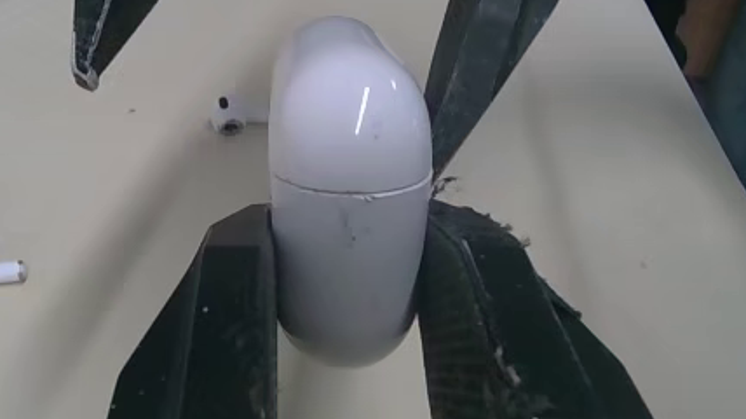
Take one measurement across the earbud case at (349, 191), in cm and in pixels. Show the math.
Real size ≈ 1.9 cm
Edges: (271, 191), (431, 191)
Size in pixels = 431 - 271 = 160 px
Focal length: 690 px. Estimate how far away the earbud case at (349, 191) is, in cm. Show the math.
Depth = focal length · real size / size in pixels = 690 · 1.9 / 160 = 8.2 cm
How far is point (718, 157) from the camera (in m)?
0.312
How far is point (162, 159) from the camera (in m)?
0.269
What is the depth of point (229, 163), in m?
0.271
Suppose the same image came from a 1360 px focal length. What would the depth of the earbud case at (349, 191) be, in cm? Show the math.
Depth = focal length · real size / size in pixels = 1360 · 1.9 / 160 = 16.1 cm
